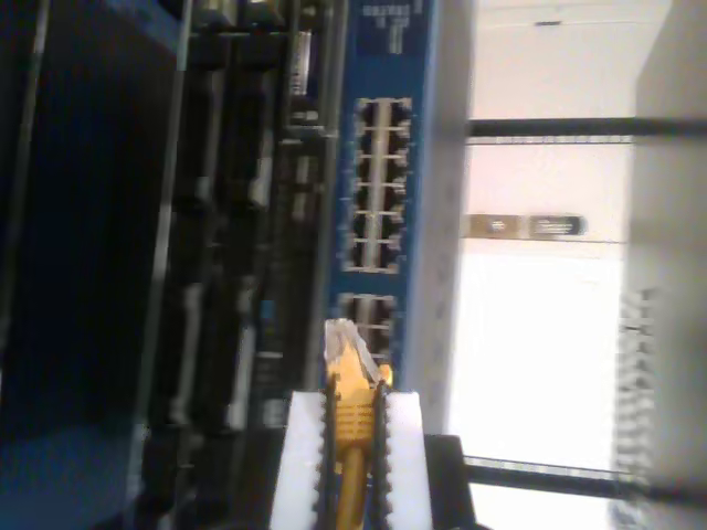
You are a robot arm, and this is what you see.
Would the point at [630, 442] be farther from the viewpoint than the blue network switch near [381, 221]? Return a boolean. Answer: True
What's the camera's distance to the point at [144, 467]? No need to be exact. Answer: Estimated at 0.33 m.
How far away does the point at [282, 237] sit from the point where this was shot? No need to be exact. Answer: I'd estimate 0.34 m.
Can you tell how far the point at [665, 417] is from the camera? No need to be exact. Answer: Close to 0.48 m.
